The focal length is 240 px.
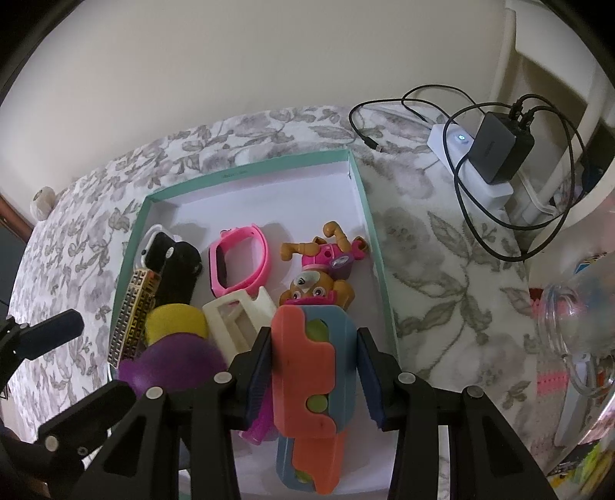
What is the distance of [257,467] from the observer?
0.123 meters

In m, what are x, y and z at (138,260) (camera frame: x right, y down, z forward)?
(-0.171, -0.010, 0.188)

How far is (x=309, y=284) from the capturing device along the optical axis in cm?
13.9

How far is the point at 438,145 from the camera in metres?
0.215

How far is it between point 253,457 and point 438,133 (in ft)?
1.152

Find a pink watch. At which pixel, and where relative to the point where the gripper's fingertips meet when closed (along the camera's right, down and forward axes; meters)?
(238, 265), offset (-0.062, -0.041, 0.061)

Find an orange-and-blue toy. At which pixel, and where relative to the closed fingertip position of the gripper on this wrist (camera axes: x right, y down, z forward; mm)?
(311, 369), offset (-1, 8, -29)

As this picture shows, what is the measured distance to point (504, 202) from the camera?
180 mm

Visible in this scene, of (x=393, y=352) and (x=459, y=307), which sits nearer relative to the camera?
(x=393, y=352)

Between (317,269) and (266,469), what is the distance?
149mm

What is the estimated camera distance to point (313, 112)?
285mm

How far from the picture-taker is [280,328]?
0.348 feet

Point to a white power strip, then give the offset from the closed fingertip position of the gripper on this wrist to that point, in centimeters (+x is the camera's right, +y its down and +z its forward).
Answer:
[473, 169], offset (16.0, -13.7, 5.0)

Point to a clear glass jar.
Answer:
[577, 331]

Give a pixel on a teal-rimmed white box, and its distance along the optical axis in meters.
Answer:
(246, 171), 0.210 meters

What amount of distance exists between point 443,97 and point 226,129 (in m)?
0.359

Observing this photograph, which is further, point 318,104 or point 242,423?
point 318,104

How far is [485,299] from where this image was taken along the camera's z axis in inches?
6.12

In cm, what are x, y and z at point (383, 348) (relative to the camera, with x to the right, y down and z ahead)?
(4.8, 5.2, 14.9)

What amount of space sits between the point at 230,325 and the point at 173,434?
0.089 m

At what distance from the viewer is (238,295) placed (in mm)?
151

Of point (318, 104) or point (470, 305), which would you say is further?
point (318, 104)

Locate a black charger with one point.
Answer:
(500,148)
